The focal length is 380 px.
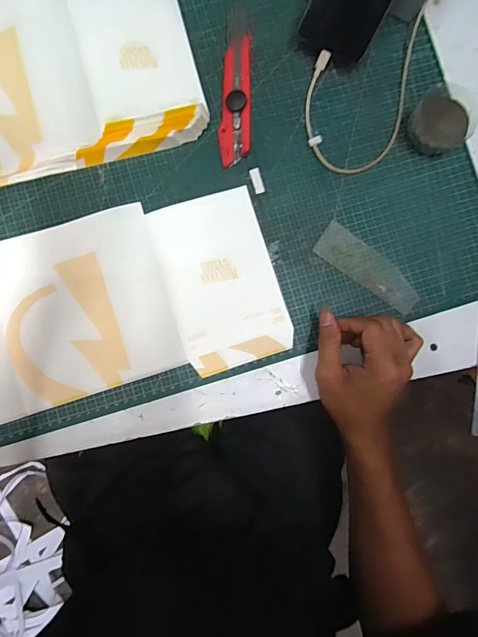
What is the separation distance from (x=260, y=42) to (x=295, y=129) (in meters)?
0.103

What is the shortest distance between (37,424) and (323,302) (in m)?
0.324

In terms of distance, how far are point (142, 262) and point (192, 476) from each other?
0.998 ft

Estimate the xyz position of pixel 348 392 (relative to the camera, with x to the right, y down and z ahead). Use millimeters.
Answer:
(101, 69, 363)

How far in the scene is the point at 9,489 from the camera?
1013 mm

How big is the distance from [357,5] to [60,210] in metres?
0.373

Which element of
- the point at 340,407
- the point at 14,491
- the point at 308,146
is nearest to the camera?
the point at 340,407

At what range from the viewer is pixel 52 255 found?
38.2 cm

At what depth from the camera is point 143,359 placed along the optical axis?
0.387 metres

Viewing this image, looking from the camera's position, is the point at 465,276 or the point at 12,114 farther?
the point at 465,276

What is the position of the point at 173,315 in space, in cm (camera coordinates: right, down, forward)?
(-7.0, -0.3, 39.3)

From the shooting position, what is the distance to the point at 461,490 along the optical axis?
1.197 m

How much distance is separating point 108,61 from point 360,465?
48.7 cm

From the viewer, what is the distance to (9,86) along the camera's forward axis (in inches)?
14.78

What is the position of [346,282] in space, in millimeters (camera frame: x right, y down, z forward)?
(113, -39, 414)

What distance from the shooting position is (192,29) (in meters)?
0.410

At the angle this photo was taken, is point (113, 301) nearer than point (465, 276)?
Yes

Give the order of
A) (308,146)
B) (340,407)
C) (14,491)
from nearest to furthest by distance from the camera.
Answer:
(340,407), (308,146), (14,491)

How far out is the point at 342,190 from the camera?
421 millimetres

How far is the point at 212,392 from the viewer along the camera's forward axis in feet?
1.314

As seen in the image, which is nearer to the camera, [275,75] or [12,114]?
[12,114]

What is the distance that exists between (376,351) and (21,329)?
347mm

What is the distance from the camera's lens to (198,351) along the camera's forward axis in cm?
39.4
